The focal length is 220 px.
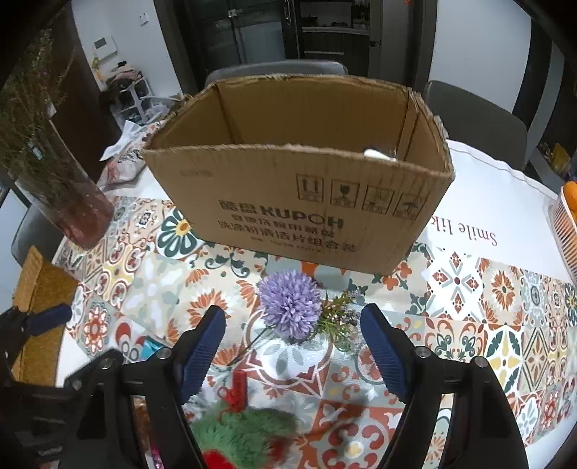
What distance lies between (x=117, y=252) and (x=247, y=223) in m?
0.261

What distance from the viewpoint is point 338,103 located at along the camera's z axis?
20.3 cm

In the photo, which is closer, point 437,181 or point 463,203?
point 437,181

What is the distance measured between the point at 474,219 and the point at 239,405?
1.269 feet

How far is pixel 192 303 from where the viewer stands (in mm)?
232

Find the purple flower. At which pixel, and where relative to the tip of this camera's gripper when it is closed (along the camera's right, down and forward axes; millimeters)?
(290, 302), offset (-3, 5, 37)

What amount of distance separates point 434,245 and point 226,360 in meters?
0.276

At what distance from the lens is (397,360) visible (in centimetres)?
7.2

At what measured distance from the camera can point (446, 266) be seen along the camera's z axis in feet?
0.733

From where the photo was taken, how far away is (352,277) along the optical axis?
0.231 m

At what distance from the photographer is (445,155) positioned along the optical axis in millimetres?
105

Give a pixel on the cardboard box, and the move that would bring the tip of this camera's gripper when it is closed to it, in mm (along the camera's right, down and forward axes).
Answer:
(299, 195), offset (4, -72, 15)

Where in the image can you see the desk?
[487, 187]

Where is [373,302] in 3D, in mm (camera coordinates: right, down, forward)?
(84, 55, 215)

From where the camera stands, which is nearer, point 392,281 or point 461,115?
point 392,281

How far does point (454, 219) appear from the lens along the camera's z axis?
10.05 inches

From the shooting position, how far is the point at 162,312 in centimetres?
22.8

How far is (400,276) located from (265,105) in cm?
25.3

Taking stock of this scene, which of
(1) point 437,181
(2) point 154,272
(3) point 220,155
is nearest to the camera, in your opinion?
(1) point 437,181

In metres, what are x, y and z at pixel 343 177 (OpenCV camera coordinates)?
(0.029, -0.040, 0.120)
